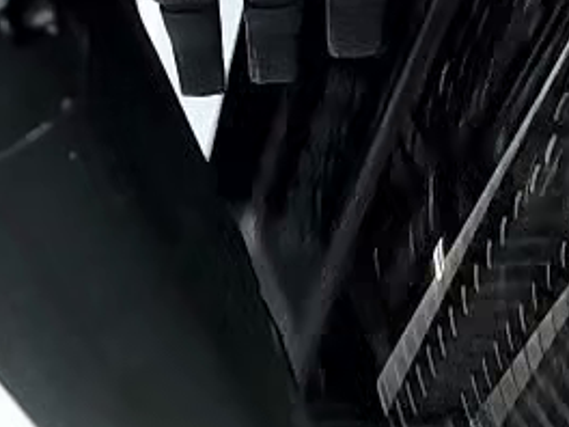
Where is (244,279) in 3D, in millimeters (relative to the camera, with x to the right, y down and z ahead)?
(-5, 9, 86)

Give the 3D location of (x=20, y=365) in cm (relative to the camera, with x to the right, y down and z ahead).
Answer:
(-2.9, 1.7, 7.0)

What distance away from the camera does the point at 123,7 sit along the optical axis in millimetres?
65

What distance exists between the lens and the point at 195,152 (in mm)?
77

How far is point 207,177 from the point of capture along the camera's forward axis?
0.265 feet

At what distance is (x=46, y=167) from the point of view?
0.06 m

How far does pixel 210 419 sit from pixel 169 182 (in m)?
0.03

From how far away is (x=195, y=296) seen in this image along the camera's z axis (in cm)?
7.7

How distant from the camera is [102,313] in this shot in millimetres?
69

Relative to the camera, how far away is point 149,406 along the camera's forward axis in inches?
2.97

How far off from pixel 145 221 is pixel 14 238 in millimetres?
14

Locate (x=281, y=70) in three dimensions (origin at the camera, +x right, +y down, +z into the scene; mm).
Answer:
(-1, -40, 179)

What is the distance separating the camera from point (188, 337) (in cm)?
7.7

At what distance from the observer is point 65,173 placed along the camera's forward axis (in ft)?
0.20
